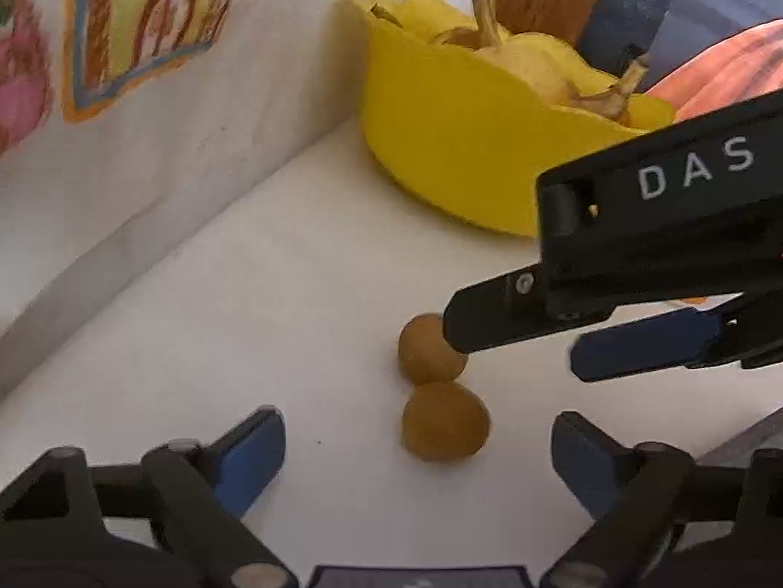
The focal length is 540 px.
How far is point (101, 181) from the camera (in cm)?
13.5
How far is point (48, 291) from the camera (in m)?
0.13
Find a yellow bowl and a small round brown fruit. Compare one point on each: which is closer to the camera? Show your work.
Yellow bowl: at (457, 129), depth ≈ 25.1 cm
Small round brown fruit: at (444, 420), depth ≈ 16.5 cm
Depths: 16.5 < 25.1
Closer: small round brown fruit
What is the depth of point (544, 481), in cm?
18.1
